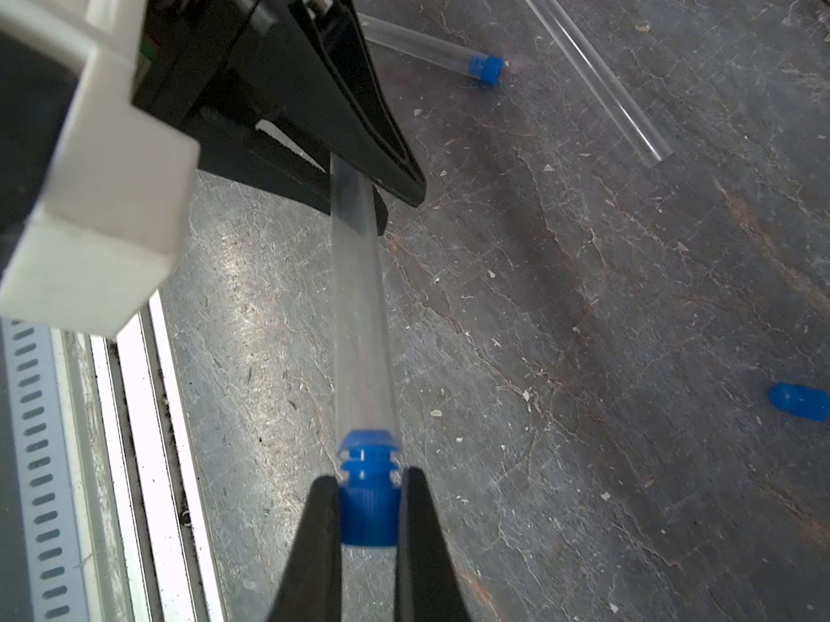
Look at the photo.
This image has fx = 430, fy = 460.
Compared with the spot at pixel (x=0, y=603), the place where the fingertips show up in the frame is higher.
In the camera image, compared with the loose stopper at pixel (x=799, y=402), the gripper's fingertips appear lower.
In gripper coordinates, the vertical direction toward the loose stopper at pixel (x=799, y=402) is down.
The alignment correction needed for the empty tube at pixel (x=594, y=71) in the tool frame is 158 millimetres right and 69 millimetres up.
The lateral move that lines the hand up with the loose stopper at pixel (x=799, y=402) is 235 millimetres right.
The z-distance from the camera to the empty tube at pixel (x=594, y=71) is 289 millimetres.
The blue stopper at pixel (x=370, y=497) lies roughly 12 millimetres from the fingertips.
